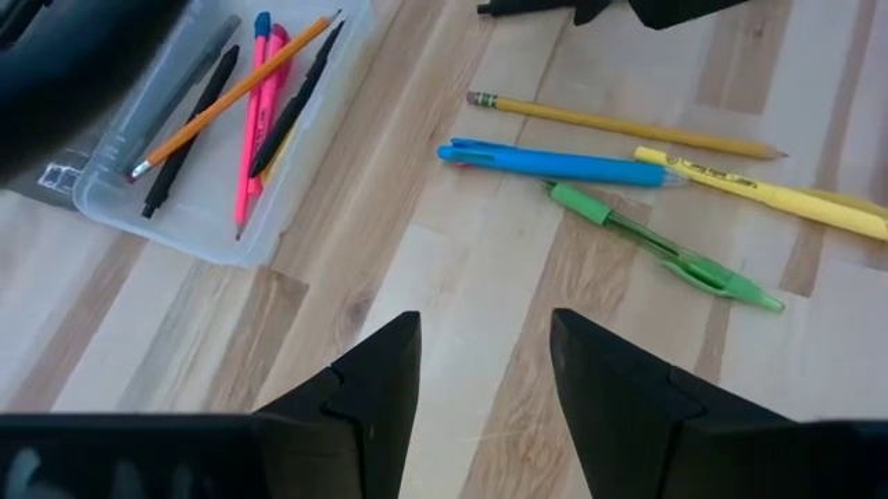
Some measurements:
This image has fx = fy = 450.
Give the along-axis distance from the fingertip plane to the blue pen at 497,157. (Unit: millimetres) 182
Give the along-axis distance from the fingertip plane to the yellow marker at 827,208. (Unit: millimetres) 133
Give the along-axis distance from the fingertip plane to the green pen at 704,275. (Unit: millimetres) 123
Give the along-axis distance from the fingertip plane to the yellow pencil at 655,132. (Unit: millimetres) 182
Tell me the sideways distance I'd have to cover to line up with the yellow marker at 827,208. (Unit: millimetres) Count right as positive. 190
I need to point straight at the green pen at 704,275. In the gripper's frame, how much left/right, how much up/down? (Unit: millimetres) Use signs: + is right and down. [126, 36]
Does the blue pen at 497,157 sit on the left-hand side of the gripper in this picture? no
